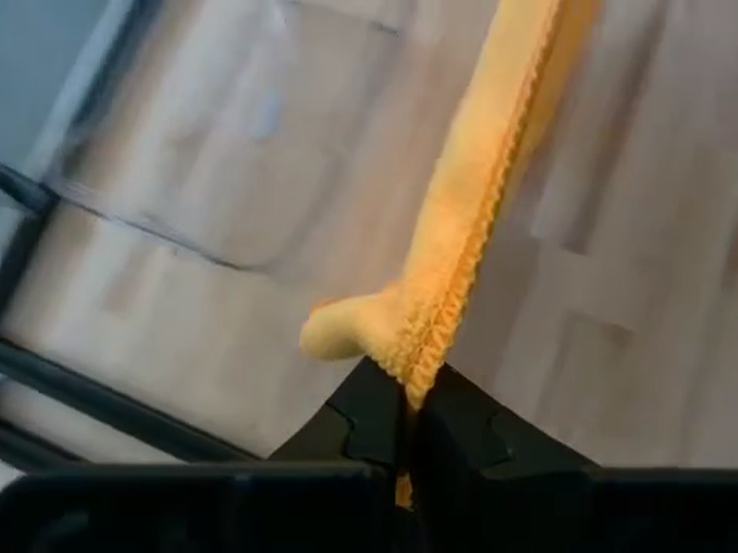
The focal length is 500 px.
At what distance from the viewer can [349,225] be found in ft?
1.29

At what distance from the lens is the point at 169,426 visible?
0.37 meters

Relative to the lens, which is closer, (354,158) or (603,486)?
(603,486)

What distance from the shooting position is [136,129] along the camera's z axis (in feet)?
1.38

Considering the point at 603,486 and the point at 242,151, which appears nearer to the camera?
the point at 603,486

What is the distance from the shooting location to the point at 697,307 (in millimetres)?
361

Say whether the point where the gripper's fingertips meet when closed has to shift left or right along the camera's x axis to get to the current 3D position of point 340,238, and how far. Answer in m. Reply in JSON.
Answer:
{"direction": "left", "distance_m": 0.031}

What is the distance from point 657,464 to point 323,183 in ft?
1.05

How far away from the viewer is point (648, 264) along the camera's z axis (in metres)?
0.37

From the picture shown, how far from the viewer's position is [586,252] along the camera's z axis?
0.38m

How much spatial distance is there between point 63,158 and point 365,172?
0.26 m

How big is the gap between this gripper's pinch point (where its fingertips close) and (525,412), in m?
0.28

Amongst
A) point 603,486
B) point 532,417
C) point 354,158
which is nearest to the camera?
point 603,486

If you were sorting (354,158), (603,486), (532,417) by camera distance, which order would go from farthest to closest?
(354,158), (532,417), (603,486)

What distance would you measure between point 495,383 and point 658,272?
14.5cm

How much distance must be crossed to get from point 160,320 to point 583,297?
326 mm

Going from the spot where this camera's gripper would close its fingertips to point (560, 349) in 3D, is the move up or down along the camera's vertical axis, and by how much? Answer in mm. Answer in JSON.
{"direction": "down", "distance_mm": 33}

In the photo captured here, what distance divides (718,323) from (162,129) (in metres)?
0.46

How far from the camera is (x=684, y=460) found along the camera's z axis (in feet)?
1.14

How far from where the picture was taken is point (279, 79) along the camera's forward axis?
41.9 centimetres

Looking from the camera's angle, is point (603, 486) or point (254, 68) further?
point (254, 68)

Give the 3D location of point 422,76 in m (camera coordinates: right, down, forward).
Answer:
(0.043, -0.164, 0.408)

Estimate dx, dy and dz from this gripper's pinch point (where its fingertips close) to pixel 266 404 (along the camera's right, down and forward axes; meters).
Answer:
(-0.086, 0.077, 0.267)

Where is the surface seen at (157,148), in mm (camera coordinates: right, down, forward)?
(-179, -108, 417)

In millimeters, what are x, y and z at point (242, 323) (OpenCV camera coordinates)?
(-99, 37, 388)

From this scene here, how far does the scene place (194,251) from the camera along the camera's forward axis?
40.1cm

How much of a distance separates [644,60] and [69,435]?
21.19 inches
